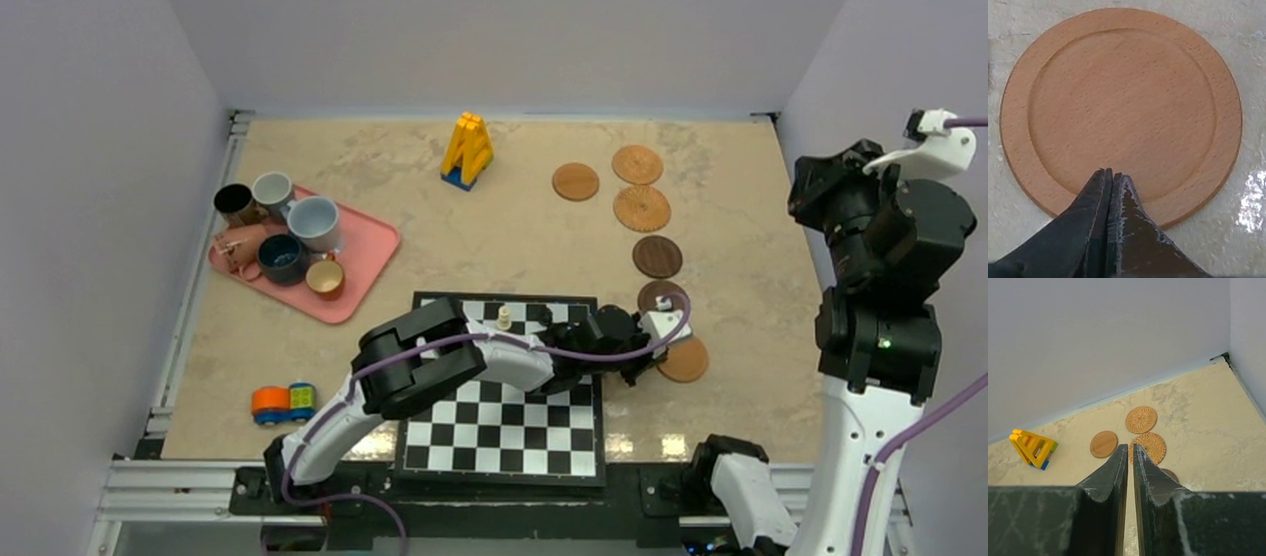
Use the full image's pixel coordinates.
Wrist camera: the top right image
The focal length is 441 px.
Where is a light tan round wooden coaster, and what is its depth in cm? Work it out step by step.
Position in the image: (1121, 110)
Edges: (1002, 102), (1242, 127)
Size in pixels = sqrt((1242 - 1002)^2 + (127 - 102)^2) = 241 px
True size ≈ 9.0 cm
Distance from the camera = focal length * true size / size in pixels = 441 * 9.0 / 241 = 16.5 cm
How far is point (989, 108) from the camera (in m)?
0.169
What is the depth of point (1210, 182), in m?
0.157
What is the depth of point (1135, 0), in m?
0.189
